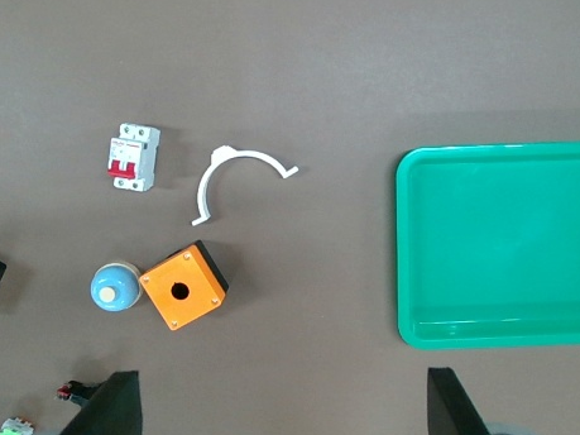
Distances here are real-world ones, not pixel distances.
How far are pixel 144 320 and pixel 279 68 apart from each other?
0.380 metres

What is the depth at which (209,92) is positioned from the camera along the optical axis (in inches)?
24.38

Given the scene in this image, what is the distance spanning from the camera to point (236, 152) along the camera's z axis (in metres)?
0.617

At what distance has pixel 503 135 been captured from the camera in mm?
609

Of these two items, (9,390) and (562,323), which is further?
(9,390)

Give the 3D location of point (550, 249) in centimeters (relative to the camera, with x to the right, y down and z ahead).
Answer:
(34.6, 4.3, 63.1)

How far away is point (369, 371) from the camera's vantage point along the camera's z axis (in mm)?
675

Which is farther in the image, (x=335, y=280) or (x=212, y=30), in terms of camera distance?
(x=335, y=280)

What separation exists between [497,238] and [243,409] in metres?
0.419

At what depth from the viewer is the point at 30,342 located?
692mm

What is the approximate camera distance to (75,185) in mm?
649

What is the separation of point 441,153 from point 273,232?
9.31 inches

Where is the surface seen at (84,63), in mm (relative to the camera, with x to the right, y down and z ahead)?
(-259, -194, 621)

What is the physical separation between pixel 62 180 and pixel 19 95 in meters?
0.118

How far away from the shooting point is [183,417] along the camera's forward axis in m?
0.701

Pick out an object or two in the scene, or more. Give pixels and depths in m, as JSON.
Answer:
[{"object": "green tray", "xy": [528, 245], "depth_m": 0.632}]

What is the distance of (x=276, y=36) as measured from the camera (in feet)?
1.976

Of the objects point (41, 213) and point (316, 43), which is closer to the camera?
point (316, 43)
